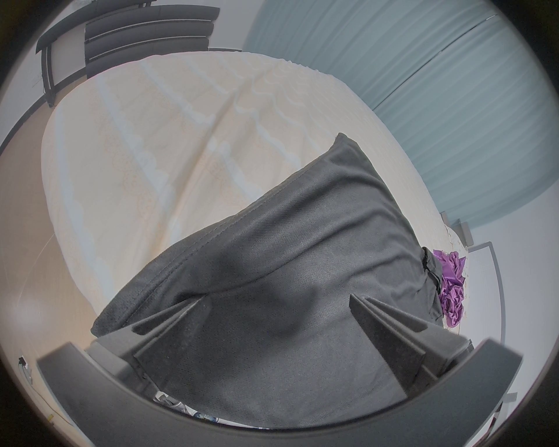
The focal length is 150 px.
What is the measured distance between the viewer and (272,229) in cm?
12.4

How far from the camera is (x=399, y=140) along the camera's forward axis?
1.056 meters

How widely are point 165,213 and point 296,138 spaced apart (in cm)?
19.0

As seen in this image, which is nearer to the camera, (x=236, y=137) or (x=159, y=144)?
(x=159, y=144)

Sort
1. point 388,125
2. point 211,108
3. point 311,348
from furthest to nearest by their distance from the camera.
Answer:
point 388,125, point 211,108, point 311,348

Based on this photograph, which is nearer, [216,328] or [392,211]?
[216,328]

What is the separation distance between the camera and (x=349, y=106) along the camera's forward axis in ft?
1.544

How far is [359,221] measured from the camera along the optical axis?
191 millimetres

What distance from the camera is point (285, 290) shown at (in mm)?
115

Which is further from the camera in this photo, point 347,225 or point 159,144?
point 347,225

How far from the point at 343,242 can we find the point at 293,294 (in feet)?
0.286

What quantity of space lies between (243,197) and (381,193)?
0.918 feet

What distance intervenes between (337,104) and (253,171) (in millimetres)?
465

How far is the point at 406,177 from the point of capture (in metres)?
0.505

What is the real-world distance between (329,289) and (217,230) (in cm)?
11.5

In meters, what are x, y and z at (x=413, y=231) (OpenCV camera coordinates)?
(0.339, 0.020, 0.302)

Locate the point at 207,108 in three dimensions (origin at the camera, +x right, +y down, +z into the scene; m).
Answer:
(-0.086, -0.139, 0.145)

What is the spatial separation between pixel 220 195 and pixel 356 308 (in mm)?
131

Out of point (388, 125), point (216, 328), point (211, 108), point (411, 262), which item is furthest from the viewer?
point (388, 125)

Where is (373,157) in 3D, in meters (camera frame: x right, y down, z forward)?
(0.251, -0.173, 0.341)

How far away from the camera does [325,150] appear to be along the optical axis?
0.744ft

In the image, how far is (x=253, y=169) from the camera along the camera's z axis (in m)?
0.148

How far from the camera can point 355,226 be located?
0.605ft
